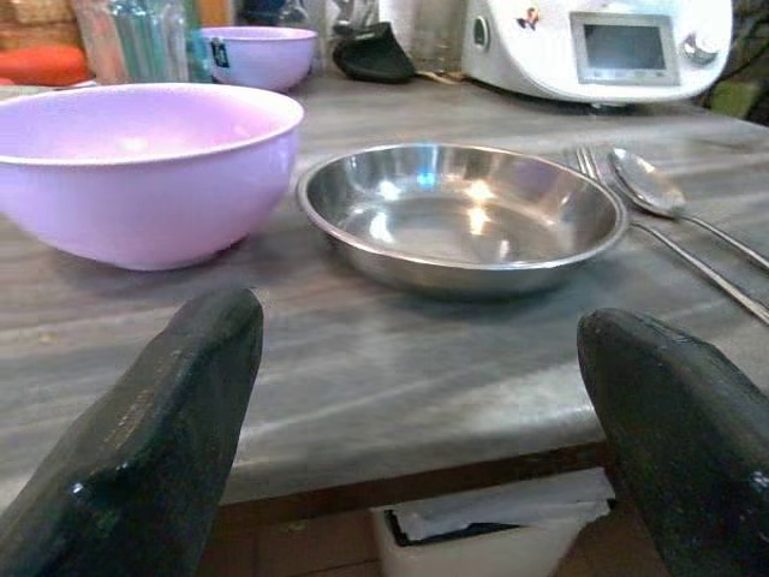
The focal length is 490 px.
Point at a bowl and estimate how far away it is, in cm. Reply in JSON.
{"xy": [449, 221], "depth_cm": 26.9}
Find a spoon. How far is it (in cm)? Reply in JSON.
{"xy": [650, 189], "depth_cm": 31.9}
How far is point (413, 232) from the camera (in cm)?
25.8
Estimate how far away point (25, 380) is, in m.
0.165
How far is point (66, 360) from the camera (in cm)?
17.4
